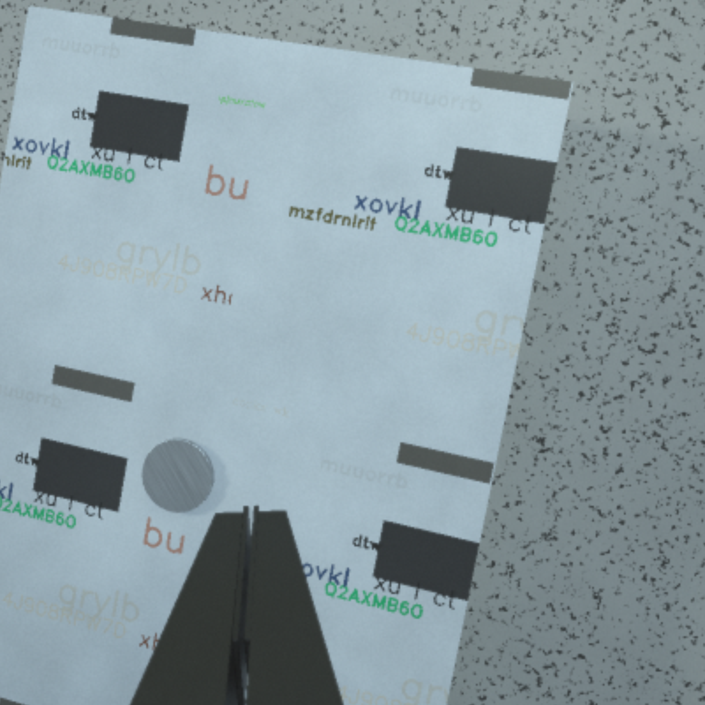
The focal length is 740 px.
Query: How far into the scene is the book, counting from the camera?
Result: Around 20.3 centimeters
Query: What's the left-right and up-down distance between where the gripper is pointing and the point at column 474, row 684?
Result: Right by 6.2 centimeters / down by 11.2 centimeters
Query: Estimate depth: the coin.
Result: Around 20.6 centimeters
